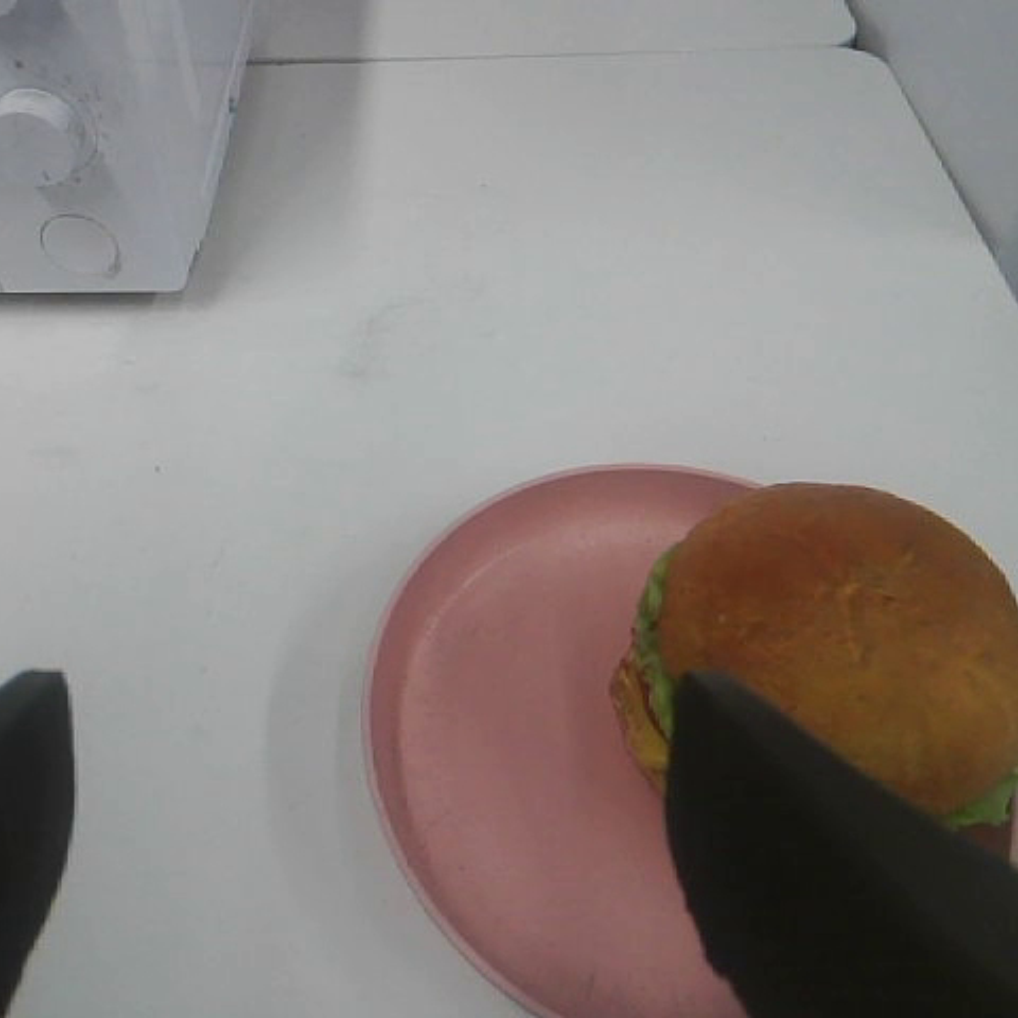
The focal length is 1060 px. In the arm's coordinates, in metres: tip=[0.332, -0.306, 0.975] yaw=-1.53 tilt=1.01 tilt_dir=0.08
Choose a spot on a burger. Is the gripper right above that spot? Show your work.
Burger: pixel (840, 616)
Spot straight below the gripper: below the picture
Offset right in the picture: about 0.119 m
Offset up in the picture: about 0.090 m
Picture right, in the arm's axes = (cos(yaw), sin(yaw)) = (cos(-1.53), sin(-1.53)) = (0.041, -0.999)
Picture up, in the arm's axes = (-sin(yaw), cos(yaw)) = (0.999, 0.041)
Move = offset right * picture right + offset up * picture up = 0.119 * (0.041, -0.999) + 0.090 * (0.999, 0.041) = (0.095, -0.115) m
New position = tip + move = (0.332, -0.306) + (0.095, -0.115) = (0.427, -0.421) m
Distance to move = sqrt(0.095^2 + (-0.115)^2) = 0.149 m
Lined up (within 0.02 m)? 0.149 >= 0.02, so no
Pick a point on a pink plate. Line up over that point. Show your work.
Pink plate: pixel (501, 743)
Spot straight below the gripper: below the picture
Offset right in the picture: about 0.037 m
Offset up in the picture: about 0.099 m
Picture right, in the arm's axes = (cos(yaw), sin(yaw)) = (cos(-1.53), sin(-1.53)) = (0.041, -0.999)
Picture up, in the arm's axes = (-sin(yaw), cos(yaw)) = (0.999, 0.041)
Move = offset right * picture right + offset up * picture up = 0.037 * (0.041, -0.999) + 0.099 * (0.999, 0.041) = (0.100, -0.033) m
New position = tip + move = (0.332, -0.306) + (0.100, -0.033) = (0.432, -0.339) m
Distance to move = sqrt(0.100^2 + (-0.033)^2) = 0.105 m
Lined up before the move (within 0.02 m)? 0.105 >= 0.02, so no
